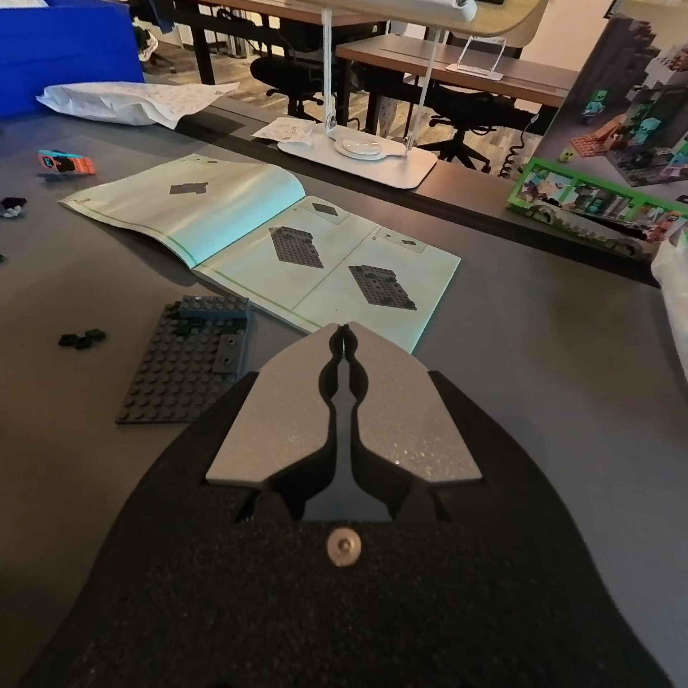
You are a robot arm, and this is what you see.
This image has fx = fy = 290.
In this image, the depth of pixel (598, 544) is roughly 6.1 inches.
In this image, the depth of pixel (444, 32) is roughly 80.9 inches.
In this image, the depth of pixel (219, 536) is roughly 2.0 inches.
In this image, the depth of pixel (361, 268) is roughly 11.0 inches.
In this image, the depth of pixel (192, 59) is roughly 140.0 inches.
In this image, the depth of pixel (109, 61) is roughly 19.3 inches.
